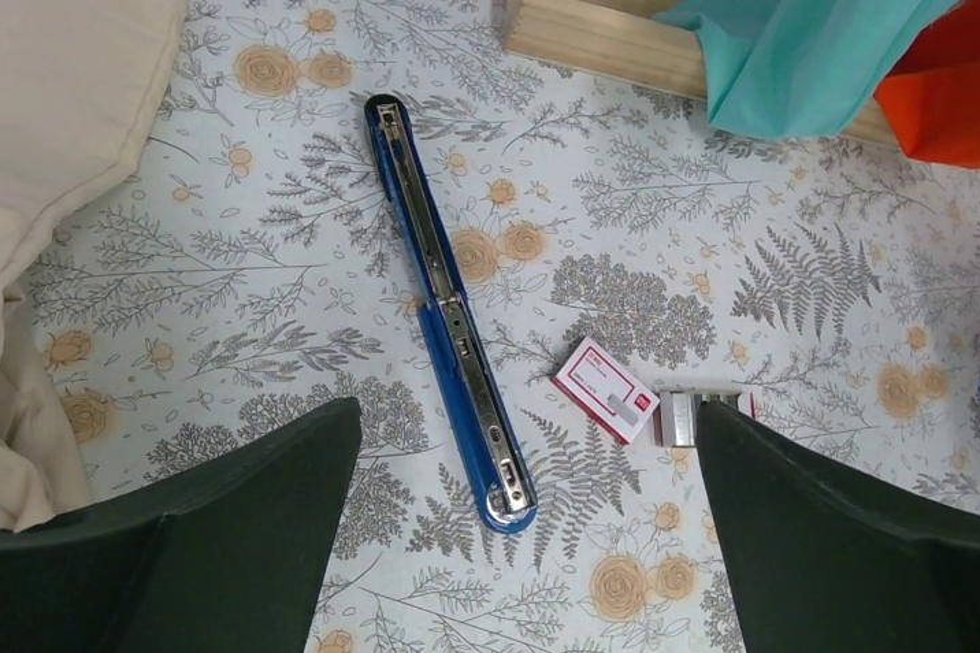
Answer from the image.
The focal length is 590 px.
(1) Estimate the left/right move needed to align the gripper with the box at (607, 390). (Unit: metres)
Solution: right by 0.048 m
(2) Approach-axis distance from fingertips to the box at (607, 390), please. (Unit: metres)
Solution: 0.142 m
